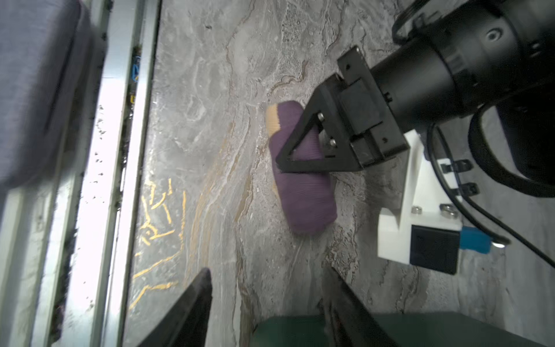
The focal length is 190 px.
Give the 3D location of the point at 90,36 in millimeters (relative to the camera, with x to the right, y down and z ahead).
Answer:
(-156, -109, 171)

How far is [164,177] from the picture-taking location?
186 millimetres

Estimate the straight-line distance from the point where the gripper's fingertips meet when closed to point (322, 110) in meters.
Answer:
0.110

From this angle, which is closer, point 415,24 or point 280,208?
point 415,24

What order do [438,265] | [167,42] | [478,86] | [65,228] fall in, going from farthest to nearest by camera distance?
[167,42] → [65,228] → [438,265] → [478,86]

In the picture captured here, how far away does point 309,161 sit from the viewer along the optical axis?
0.535 feet

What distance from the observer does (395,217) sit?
0.487 ft

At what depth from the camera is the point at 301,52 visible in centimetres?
24.8

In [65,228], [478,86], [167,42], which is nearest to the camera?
[478,86]

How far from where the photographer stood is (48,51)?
0.458ft

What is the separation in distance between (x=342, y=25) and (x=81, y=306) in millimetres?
403

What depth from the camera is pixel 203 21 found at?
0.717ft

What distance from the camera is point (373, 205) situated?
0.243 meters

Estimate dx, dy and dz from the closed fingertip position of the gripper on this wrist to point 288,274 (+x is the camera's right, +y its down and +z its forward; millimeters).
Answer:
(23, 53, 108)

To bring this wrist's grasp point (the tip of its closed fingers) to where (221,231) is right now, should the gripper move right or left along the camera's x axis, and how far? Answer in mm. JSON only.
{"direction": "left", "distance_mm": 45}

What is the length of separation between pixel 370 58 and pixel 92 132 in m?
0.341

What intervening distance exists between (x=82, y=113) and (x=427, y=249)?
29.7 centimetres

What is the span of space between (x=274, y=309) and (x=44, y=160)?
227 millimetres

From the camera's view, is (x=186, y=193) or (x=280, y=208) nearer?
(x=186, y=193)

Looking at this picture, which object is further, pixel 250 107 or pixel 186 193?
pixel 250 107

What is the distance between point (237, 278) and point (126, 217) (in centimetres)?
11.3

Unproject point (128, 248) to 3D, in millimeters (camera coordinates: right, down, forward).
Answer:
(-121, 65, 170)

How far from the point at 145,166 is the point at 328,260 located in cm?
20.9

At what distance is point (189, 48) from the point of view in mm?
210

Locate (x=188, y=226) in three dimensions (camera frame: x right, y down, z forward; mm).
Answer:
(-75, 51, 185)

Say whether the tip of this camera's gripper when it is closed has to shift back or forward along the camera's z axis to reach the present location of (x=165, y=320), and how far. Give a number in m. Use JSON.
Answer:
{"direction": "back", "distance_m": 0.029}

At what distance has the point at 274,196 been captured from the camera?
21.1cm
